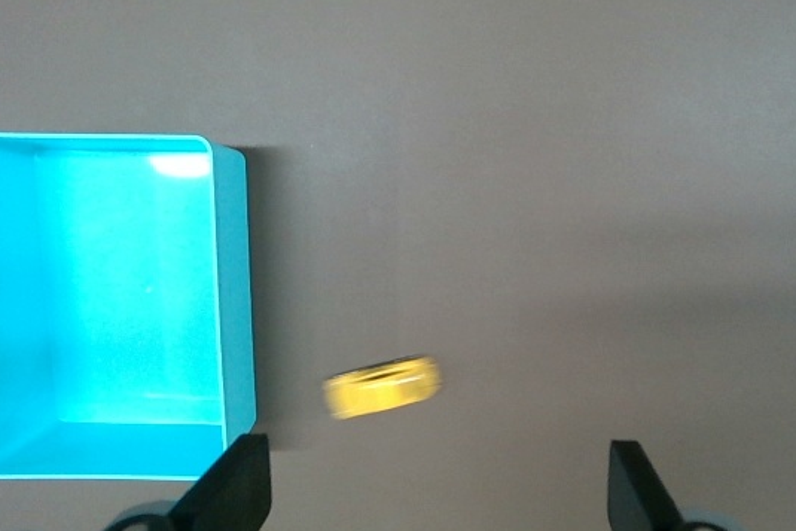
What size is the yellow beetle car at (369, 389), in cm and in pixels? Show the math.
Physical size ≈ 12.8 cm
Opposite edges: (325, 400), (438, 372)
Size in the image = √((438 - 325)² + (400 - 372)²) = 116 px
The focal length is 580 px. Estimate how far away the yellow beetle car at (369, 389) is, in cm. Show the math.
Distance from the camera = focal length · physical size / size in the image = 580 · 12.8 / 116 = 64.0 cm
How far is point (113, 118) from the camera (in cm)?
59.2
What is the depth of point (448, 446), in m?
0.643
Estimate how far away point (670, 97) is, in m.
0.593
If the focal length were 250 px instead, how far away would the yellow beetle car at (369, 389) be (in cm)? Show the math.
Distance from the camera = focal length · physical size / size in the image = 250 · 12.8 / 116 = 27.6 cm
